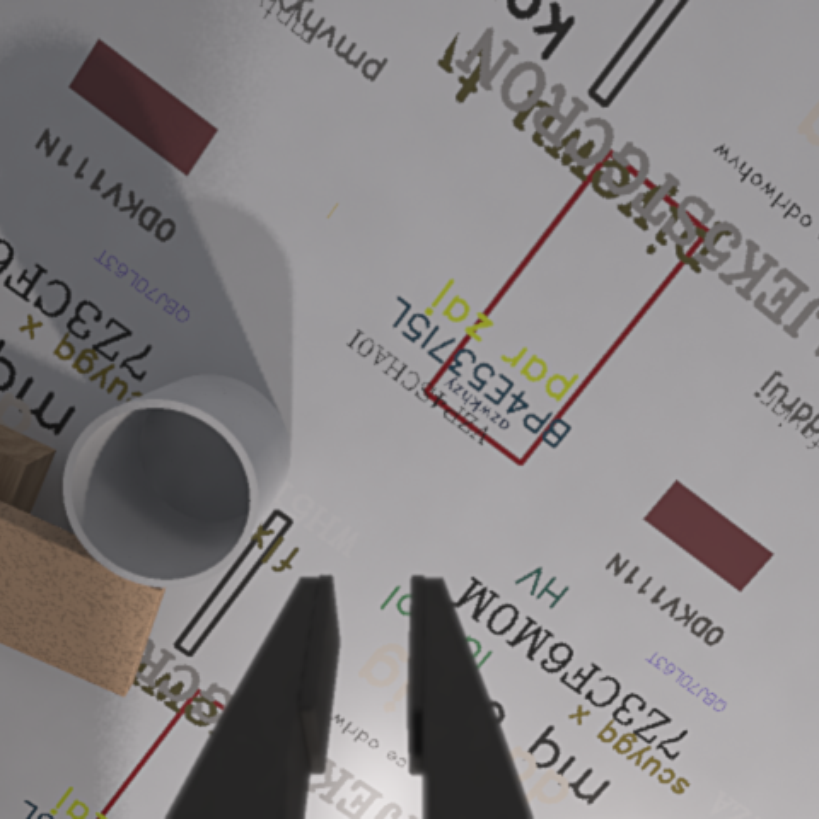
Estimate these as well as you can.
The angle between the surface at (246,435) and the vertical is 1 degree.
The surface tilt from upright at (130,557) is 0 degrees.
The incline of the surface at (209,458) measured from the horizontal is 0 degrees.
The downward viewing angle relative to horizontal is 79 degrees.
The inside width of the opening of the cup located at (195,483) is 6 centimeters.
